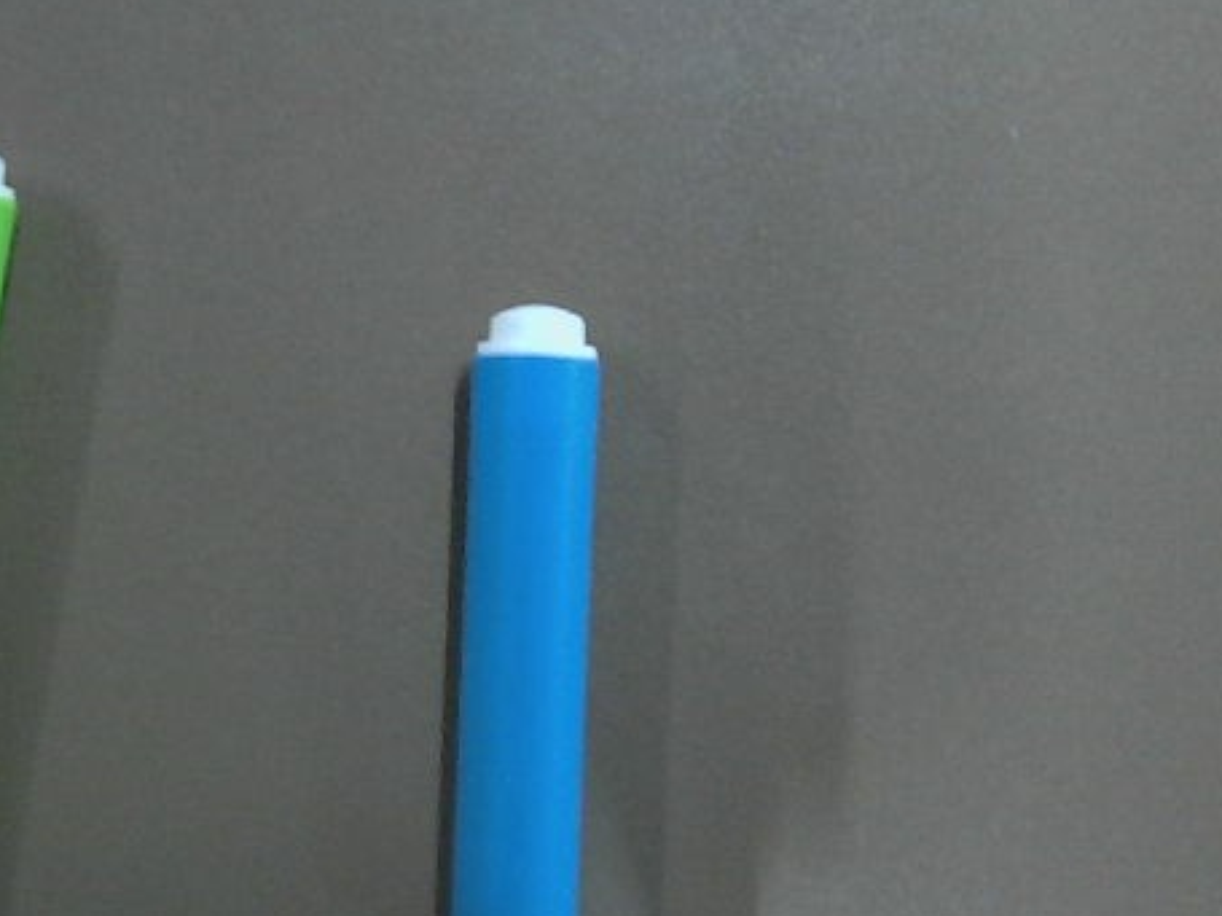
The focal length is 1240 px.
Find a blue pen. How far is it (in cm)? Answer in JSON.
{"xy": [535, 372], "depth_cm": 15.1}
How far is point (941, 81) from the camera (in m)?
0.166
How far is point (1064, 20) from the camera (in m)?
0.167
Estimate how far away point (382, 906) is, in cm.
16.0
